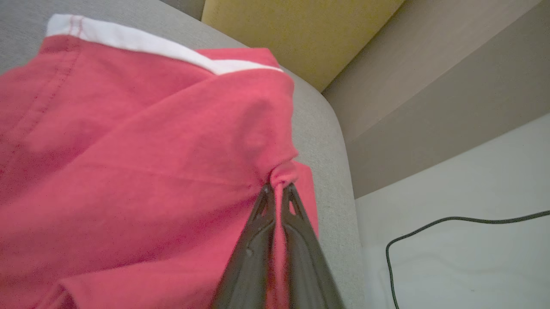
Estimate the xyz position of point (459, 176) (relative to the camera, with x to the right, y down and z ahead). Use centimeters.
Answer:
(40.6, 1.0, 45.7)

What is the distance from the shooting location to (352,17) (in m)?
0.355

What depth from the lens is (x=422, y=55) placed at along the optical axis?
330 millimetres

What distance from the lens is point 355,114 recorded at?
43.3 centimetres

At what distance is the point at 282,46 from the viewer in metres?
0.403

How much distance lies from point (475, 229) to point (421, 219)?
0.351 feet

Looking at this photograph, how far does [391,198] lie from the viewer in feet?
1.889

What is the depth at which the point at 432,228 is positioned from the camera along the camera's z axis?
0.467m

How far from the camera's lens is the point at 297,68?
443 millimetres

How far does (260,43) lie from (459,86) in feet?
1.103

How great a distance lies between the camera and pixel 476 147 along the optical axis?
43.0cm

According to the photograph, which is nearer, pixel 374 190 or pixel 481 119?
pixel 481 119

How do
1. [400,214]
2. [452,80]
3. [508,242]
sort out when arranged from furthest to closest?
[400,214], [508,242], [452,80]

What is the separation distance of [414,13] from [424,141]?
228 millimetres

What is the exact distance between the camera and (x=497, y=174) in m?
0.397

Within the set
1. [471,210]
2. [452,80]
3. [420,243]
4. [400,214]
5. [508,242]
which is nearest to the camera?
[452,80]

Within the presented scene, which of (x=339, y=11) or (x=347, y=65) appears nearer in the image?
(x=339, y=11)

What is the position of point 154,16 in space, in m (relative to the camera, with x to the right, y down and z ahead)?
(-0.156, -0.200, 0.265)

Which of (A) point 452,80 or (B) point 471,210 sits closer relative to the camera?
(A) point 452,80

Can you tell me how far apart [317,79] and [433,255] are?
457 mm

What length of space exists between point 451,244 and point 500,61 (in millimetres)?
344

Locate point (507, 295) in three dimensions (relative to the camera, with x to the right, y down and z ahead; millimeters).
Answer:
(383, 204, 324)

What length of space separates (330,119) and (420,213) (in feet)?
1.095
